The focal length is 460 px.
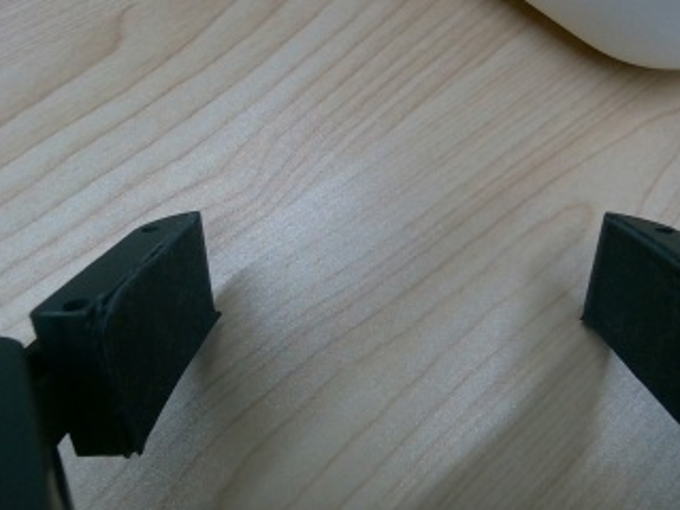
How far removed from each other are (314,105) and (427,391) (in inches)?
3.15

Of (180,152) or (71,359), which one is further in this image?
(180,152)

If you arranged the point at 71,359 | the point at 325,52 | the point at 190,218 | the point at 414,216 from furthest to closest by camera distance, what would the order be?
the point at 325,52
the point at 414,216
the point at 190,218
the point at 71,359

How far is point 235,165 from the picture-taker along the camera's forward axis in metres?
0.121

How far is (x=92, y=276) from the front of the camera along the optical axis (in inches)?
2.84

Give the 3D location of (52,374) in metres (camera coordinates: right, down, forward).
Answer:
(-0.040, 0.016, 0.066)

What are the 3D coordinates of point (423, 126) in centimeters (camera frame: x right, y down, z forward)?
(2.3, -3.4, 12.3)

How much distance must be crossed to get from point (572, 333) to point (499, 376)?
0.020 m

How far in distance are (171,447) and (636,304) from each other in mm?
93

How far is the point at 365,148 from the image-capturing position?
12.1 cm

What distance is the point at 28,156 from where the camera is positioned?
4.85 inches

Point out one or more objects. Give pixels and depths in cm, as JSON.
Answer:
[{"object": "bin", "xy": [668, 28], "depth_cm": 11.4}]

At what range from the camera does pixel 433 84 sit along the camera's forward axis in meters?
0.129

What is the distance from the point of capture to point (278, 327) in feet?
0.341

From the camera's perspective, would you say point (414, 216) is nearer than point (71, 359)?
No

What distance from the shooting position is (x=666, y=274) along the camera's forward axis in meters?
0.072

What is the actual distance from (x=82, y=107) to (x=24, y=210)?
0.032 metres

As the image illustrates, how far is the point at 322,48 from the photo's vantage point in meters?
0.135
